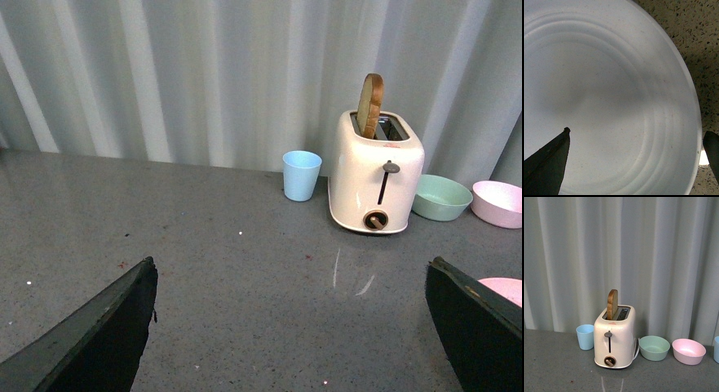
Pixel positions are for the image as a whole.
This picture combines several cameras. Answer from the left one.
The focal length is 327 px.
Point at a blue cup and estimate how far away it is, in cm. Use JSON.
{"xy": [301, 175], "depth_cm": 61.8}
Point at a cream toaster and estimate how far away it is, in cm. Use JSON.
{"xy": [377, 176], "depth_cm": 49.7}
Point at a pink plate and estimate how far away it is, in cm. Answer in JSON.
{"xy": [504, 287], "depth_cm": 43.7}
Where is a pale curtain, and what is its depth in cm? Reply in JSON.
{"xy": [204, 74], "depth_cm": 66.6}
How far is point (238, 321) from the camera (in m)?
0.409
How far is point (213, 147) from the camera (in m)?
0.754
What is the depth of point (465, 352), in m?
0.083
